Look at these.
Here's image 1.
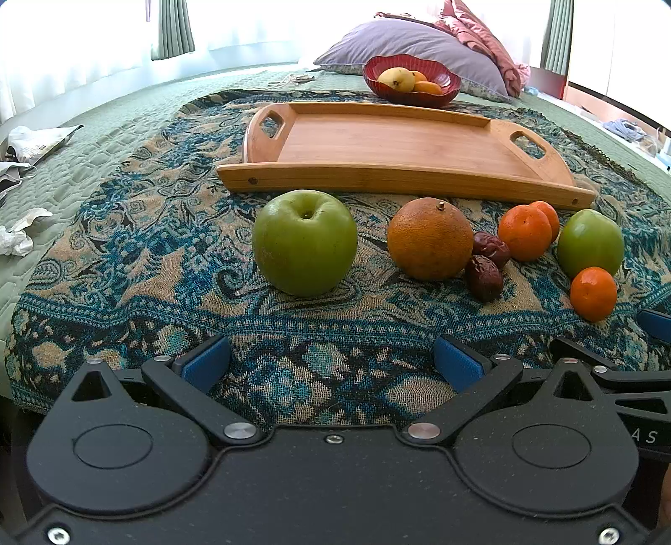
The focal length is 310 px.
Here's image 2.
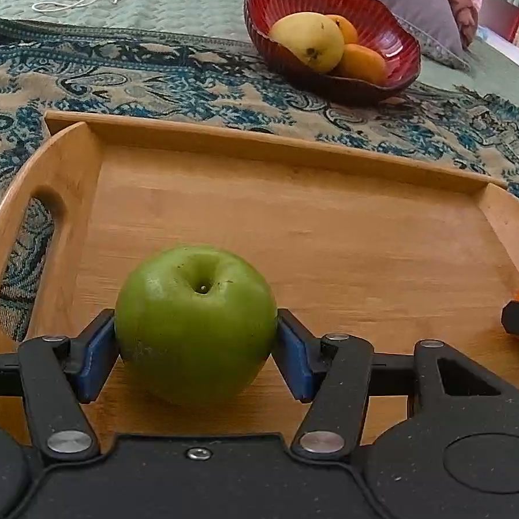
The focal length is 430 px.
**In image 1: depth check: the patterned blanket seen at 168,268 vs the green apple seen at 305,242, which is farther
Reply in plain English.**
The patterned blanket, it's more distant.

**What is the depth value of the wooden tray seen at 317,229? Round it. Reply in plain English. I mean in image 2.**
That's 0.25 m.

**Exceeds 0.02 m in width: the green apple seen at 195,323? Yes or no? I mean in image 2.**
yes

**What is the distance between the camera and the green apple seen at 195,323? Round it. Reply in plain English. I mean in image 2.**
It's 0.12 m away.

